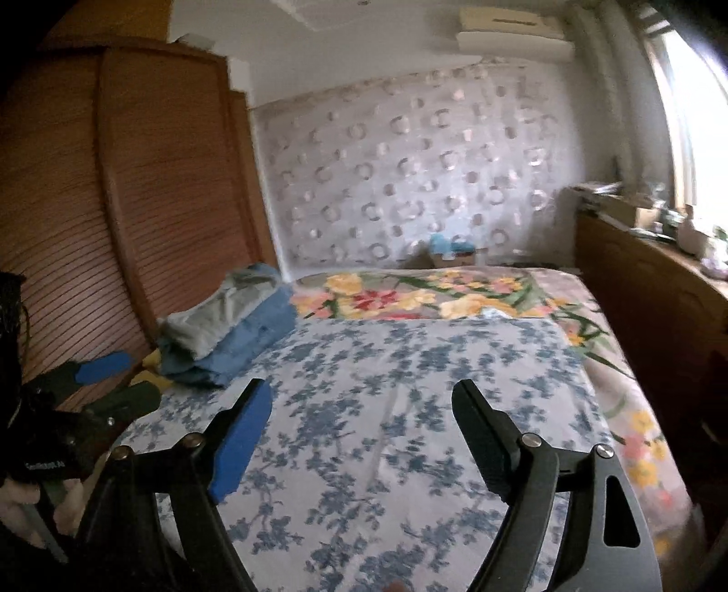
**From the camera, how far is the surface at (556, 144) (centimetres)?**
That's 141.9cm.

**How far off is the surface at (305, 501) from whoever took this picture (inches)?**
It's 10.1in away.

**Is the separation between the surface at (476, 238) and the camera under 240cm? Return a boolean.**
true

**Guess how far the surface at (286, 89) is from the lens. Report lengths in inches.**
Depth: 66.2in.

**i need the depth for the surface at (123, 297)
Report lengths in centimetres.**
The surface at (123, 297) sits about 76.8cm away.

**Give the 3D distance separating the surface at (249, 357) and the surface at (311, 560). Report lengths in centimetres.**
Around 39.1cm, point to point.

